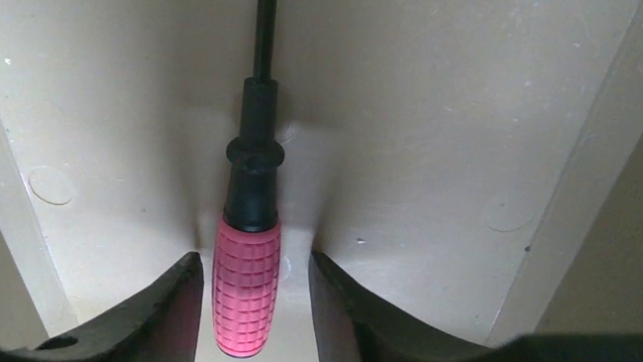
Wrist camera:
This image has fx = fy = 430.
Q: What distance is the pink handle at <247, 251> from the camera at in centimeters? Reply in plain English.
A: The pink handle at <247, 251> has a depth from the camera of 13.2 centimetres.
Q: side-to-side offset of the pink handle at <247, 251> from fingertips
Use centimeters. Reply in plain English.
A: Centering the tool tip on the pink handle at <247, 251> calls for a sideways translation of 0.3 centimetres left.
